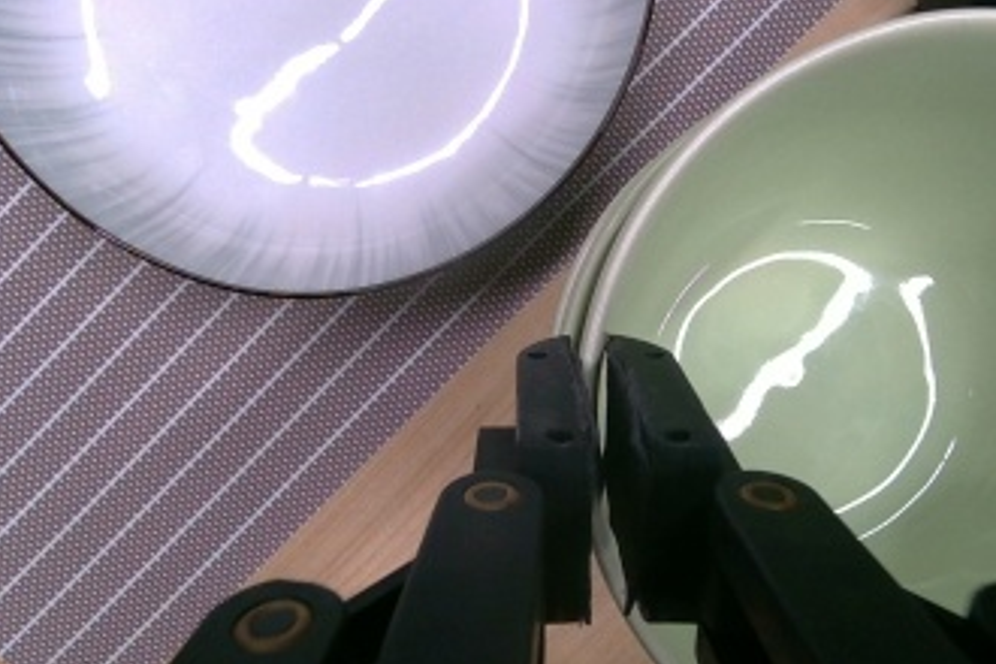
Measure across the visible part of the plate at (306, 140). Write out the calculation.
True span: about 14.3 cm
Opposite edges: (7, 143), (590, 143)
Span in the image = 590 - 7 = 583 px
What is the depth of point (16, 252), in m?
0.192
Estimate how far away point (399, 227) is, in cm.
18.4
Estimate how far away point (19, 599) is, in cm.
20.3
